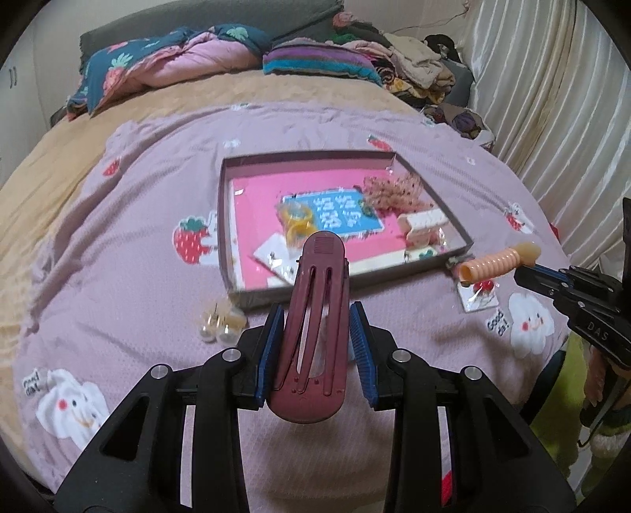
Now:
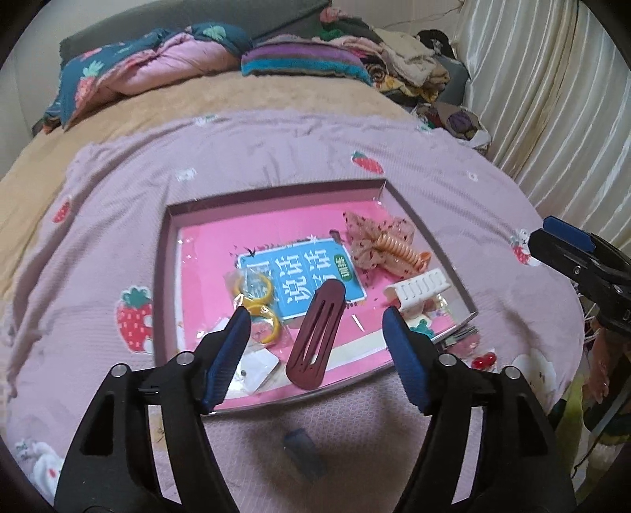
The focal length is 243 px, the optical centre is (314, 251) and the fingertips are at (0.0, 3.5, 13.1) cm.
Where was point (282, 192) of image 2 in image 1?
[315, 155]
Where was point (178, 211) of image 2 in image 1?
[231, 164]
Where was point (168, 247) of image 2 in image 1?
[224, 189]
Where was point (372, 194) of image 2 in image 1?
[385, 164]
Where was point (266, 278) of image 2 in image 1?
[307, 209]
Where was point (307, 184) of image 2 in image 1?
[335, 151]
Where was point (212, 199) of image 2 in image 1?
[262, 156]
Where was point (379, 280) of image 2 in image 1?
[393, 217]
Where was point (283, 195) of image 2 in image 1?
[316, 158]
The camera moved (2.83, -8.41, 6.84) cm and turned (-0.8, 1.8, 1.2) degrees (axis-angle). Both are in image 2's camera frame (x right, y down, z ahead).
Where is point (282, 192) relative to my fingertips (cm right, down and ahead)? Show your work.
Same point in image 1: (315, 155)
Lens distortion: too large to triangulate
Depth by eye ≈ 29.6 cm
Right of the camera ≈ -4.1 cm
Down from the camera ≈ -7.4 cm
From the fingertips = (right, down, depth) − fingertips = (-4.1, -7.4, 29.6) − (0.0, 3.5, 13.1) = (-4.1, -10.9, 16.5) cm
If I closed now, would that point be between the fingertips? no
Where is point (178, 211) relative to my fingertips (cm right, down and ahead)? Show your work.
Same point in image 1: (231, 164)
Lens distortion: too large to triangulate
Depth by eye ≈ 25.5 cm
Right of the camera ≈ -16.3 cm
Down from the camera ≈ -4.8 cm
From the fingertips = (right, down, depth) − fingertips = (-16.3, -4.8, 25.5) − (0.0, 3.5, 13.1) = (-16.3, -8.3, 12.4) cm
If I closed now, would that point be between the fingertips? no
